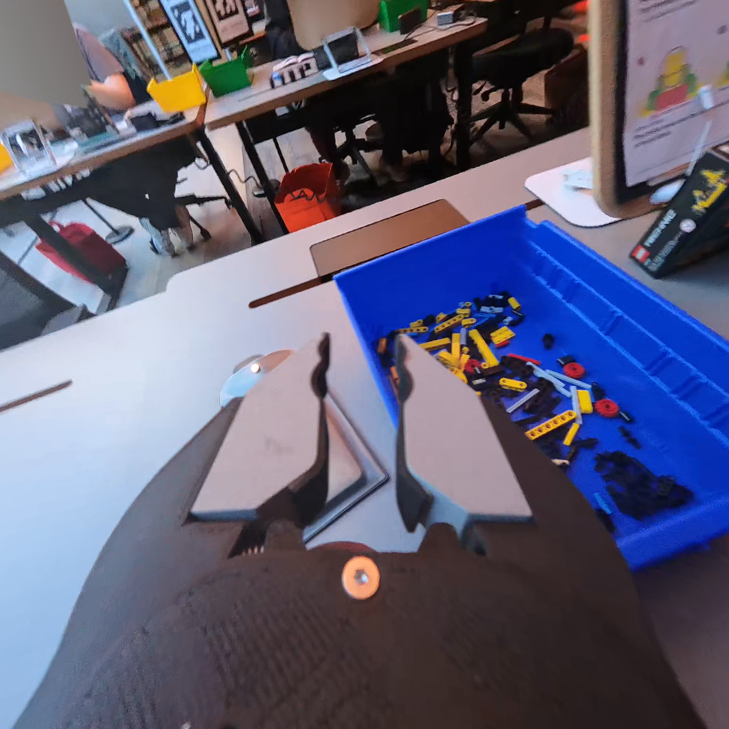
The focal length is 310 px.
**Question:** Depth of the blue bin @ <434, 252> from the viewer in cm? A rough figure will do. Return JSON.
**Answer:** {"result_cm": 32}

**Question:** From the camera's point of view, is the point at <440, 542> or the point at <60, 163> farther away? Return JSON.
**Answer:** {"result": "point at <60, 163>"}

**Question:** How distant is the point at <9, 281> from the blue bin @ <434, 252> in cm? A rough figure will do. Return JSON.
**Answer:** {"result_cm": 106}

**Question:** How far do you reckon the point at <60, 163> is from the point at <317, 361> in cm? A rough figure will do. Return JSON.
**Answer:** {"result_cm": 189}

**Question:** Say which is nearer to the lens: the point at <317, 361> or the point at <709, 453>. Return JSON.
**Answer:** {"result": "point at <317, 361>"}

